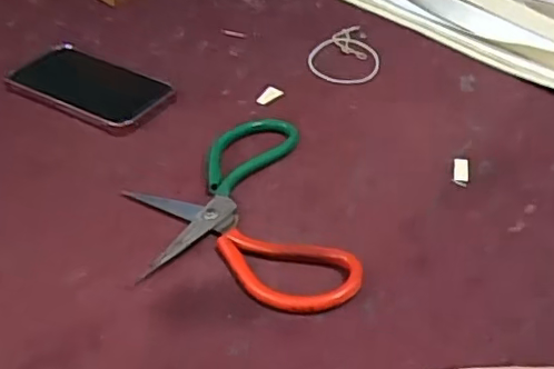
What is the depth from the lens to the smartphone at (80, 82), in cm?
59.5
